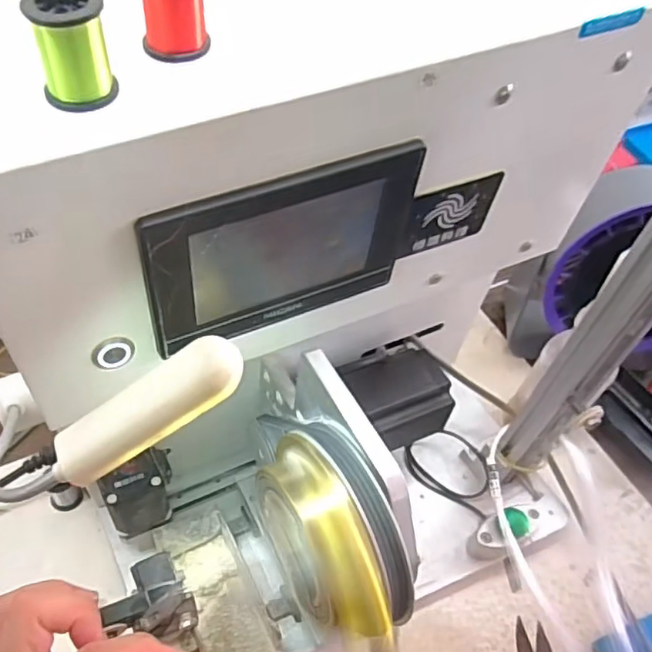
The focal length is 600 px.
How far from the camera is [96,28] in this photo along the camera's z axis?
0.724 feet

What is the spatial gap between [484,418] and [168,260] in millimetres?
384

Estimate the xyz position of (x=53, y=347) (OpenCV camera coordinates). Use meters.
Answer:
(-0.129, 0.011, 0.270)

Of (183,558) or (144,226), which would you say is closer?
(144,226)

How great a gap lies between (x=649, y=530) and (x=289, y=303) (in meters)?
0.396

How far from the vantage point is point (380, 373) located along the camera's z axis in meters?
0.443

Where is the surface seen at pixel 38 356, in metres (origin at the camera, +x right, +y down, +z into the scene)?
(-0.136, 0.014, 0.268)

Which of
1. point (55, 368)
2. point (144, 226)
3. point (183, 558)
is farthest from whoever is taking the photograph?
point (183, 558)

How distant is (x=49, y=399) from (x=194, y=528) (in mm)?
185

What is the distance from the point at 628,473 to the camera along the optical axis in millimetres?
562

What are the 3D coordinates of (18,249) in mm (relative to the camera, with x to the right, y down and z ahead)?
(-119, -29, 225)

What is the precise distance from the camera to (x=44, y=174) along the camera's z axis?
8.38 inches

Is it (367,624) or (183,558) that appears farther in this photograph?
(183,558)

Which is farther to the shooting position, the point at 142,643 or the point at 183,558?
the point at 183,558

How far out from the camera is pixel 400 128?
11.44 inches

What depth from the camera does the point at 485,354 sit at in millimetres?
643

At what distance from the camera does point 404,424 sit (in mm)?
450

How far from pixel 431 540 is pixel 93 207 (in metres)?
0.374

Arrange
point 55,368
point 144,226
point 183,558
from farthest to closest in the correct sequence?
point 183,558
point 55,368
point 144,226

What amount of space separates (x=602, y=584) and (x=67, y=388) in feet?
1.378

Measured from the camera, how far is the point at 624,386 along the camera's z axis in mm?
607

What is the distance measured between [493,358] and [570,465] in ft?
0.524

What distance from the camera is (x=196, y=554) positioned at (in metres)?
0.425
